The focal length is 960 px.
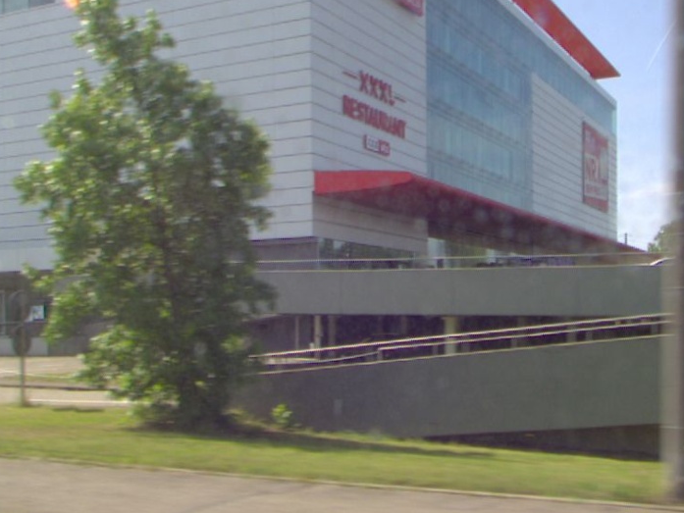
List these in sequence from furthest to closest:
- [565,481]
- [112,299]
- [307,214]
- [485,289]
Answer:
[307,214] → [485,289] → [112,299] → [565,481]

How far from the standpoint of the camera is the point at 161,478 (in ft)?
29.9

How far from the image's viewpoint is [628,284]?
2534 centimetres

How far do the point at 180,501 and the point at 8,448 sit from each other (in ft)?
13.0

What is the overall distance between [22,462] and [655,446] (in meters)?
9.75

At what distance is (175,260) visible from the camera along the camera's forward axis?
15273 mm

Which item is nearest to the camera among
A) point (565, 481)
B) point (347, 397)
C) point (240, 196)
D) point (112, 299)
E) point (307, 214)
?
point (565, 481)

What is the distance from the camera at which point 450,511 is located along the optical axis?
7.31 m

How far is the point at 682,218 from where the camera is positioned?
753 cm

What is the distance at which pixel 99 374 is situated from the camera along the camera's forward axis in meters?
14.8

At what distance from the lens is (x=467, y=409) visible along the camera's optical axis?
15.7 m

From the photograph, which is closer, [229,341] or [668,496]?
[668,496]

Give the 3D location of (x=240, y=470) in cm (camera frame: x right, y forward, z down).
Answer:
(-100, 934, 202)

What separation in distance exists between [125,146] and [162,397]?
4137mm

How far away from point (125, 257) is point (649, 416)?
337 inches

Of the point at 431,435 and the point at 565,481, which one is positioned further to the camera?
the point at 431,435

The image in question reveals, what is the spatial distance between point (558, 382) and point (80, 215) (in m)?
7.70

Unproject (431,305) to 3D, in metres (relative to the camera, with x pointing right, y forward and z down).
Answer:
(2.59, 27.91, 1.38)

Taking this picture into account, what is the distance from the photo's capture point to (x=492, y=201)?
59.3 meters

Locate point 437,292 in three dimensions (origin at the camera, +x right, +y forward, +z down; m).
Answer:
(2.75, 27.85, 1.03)

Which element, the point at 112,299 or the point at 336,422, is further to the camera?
the point at 336,422

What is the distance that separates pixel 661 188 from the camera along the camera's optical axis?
24.8 feet

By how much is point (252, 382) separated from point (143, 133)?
455 centimetres
